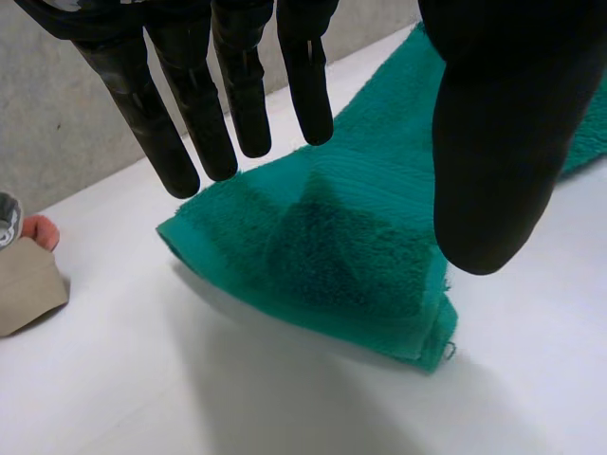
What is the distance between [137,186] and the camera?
19.25 inches

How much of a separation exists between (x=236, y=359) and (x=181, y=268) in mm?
107

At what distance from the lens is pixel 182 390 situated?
0.187 m

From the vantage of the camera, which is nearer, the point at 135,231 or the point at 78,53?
the point at 135,231

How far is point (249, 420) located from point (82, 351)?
13.2 cm

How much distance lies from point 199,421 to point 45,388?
110mm

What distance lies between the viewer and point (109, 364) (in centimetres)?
21.5

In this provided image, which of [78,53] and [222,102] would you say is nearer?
[78,53]

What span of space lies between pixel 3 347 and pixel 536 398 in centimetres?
32.4

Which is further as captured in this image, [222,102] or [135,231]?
[222,102]

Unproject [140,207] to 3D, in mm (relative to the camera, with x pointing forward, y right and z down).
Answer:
(411, -181, -26)

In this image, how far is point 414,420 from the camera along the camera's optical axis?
151mm

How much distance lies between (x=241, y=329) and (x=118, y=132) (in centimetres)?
53.2

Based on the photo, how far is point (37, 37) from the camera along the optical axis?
0.525m

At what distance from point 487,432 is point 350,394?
0.182 feet

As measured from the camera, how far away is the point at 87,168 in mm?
606

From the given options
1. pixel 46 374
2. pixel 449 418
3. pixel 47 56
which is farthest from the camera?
pixel 47 56

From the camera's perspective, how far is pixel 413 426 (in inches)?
5.90

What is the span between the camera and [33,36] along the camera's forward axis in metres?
0.523

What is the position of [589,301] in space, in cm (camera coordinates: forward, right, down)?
(17.3, 13.4, 3.3)

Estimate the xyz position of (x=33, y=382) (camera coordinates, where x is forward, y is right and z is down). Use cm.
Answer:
(22.2, -16.3, 9.1)

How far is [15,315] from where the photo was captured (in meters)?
0.261

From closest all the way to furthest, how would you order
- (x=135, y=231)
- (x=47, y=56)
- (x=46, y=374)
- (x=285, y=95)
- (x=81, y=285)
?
(x=46, y=374) → (x=81, y=285) → (x=135, y=231) → (x=47, y=56) → (x=285, y=95)
